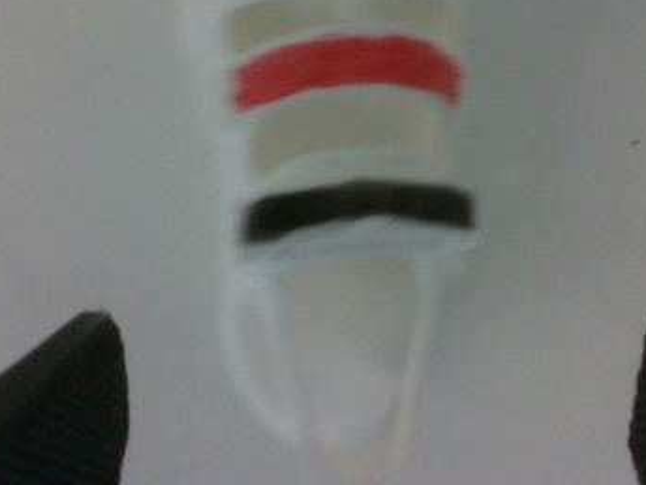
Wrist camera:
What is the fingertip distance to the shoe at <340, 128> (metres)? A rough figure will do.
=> about 0.04 m
